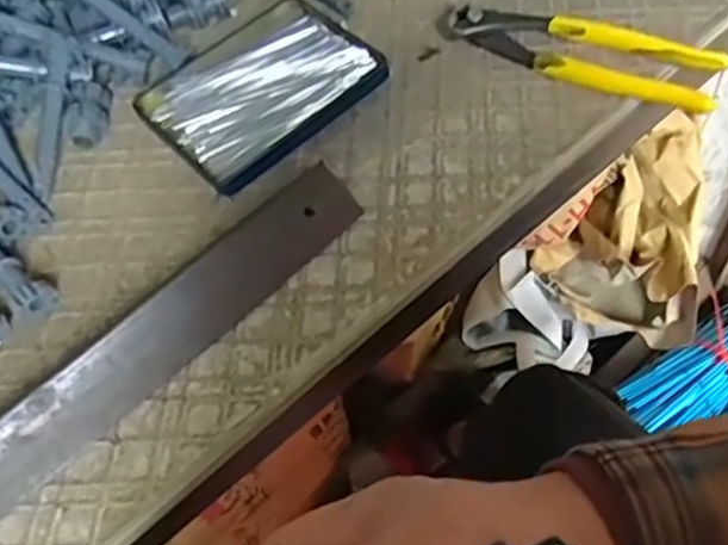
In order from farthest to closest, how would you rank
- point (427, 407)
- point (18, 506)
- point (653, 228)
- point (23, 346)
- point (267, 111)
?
point (427, 407) > point (653, 228) > point (267, 111) > point (23, 346) > point (18, 506)

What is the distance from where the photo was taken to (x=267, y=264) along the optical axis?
397mm

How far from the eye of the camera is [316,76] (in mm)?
461

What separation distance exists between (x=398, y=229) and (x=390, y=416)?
2.177ft

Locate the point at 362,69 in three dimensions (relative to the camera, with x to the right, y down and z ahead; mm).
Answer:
(1, -120, 459)

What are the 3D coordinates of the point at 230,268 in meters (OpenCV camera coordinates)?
(-0.066, -0.001, 0.389)

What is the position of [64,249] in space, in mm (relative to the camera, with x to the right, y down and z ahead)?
(-161, -11, 432)

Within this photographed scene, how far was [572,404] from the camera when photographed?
534mm

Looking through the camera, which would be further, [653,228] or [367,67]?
[653,228]

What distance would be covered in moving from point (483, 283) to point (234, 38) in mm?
587

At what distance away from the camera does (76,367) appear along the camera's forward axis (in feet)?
1.187

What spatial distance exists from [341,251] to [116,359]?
4.84 inches

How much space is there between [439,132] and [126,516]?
261 millimetres

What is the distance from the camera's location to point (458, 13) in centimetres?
46.9

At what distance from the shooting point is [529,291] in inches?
37.02

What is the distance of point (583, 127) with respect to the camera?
1.392 ft

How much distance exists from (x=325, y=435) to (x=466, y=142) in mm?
618

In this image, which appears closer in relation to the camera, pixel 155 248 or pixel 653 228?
pixel 155 248

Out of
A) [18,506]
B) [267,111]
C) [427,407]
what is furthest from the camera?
[427,407]

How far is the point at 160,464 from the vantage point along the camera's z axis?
35.4cm

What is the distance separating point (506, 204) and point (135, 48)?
25.0cm

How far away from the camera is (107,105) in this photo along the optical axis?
0.481 metres

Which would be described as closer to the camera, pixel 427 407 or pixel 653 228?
pixel 653 228
